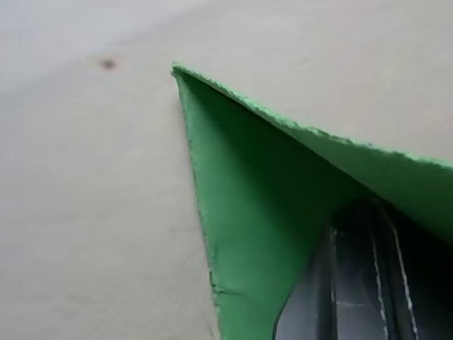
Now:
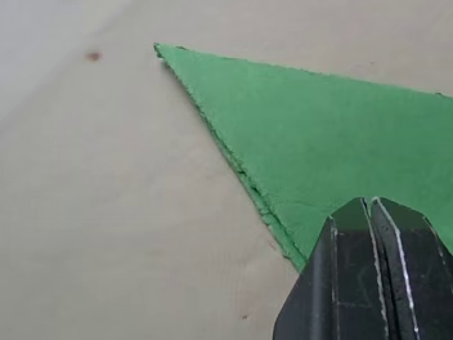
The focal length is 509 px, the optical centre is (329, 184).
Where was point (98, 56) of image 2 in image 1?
[113, 65]
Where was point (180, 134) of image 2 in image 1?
[163, 170]
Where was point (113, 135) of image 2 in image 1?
[94, 151]
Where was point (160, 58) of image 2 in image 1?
[174, 80]
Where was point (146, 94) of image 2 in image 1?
[144, 117]
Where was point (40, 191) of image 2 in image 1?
out of view
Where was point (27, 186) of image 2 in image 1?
out of view
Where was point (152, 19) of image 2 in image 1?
[182, 43]
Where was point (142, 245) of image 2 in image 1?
[73, 280]
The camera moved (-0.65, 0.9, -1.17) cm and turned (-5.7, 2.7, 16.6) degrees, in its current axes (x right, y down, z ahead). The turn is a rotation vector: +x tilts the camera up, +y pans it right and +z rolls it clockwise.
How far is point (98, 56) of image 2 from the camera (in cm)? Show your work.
Same point in image 1: (113, 65)
Lens distortion: small
Corrected for the turn = (113, 65) rotated by (5.7, -2.7, -16.6) degrees = (45, 82)
Shift in x = 45 - 98 = -53 px
Pixels from centre = 45 - 329 = -284 px
Depth = (focal length * move right - pixels from centre * move ahead) / shift = (509 * (-0.65) - (-284) * (-1.17)) / (-53) = (-330.85 - 332.28) / (-53) = -663.13 / (-53) = 12.5 cm
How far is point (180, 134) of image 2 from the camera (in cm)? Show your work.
Same point in image 1: (163, 170)
Lens distortion: small
Corrected for the turn = (163, 170) rotated by (5.7, -2.7, -16.6) degrees = (131, 172)
Shift in x = 131 - 180 = -49 px
Pixels from centre = 131 - 329 = -198 px
Depth = (focal length * move right - pixels from centre * move ahead) / shift = (509 * (-0.65) - (-198) * (-1.17)) / (-49) = (-330.85 - 231.66) / (-49) = -562.51 / (-49) = 11.5 cm
